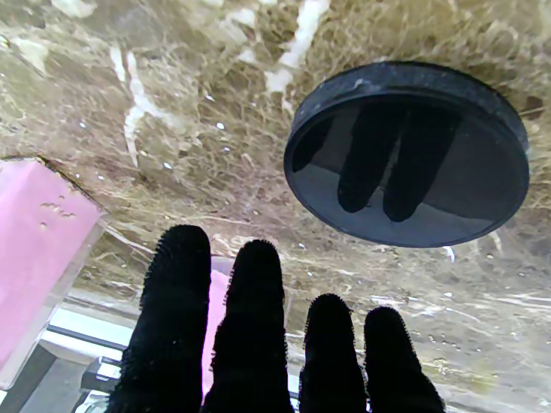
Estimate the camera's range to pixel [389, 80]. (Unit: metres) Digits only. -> 0.119
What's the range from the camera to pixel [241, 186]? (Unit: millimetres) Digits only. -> 200
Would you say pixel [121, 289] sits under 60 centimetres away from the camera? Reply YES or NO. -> YES
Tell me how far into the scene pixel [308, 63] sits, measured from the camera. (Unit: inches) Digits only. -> 5.2
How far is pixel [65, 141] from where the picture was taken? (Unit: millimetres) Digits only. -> 214
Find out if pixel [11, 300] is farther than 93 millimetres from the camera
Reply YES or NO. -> YES
